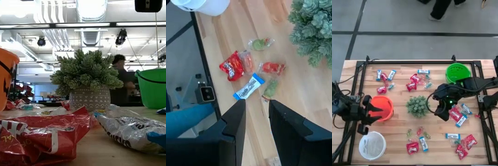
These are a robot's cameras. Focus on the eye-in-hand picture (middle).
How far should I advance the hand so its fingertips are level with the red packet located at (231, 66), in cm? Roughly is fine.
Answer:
30
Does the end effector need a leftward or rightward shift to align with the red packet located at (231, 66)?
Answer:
left
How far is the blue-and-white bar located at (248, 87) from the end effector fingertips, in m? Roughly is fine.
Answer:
0.27
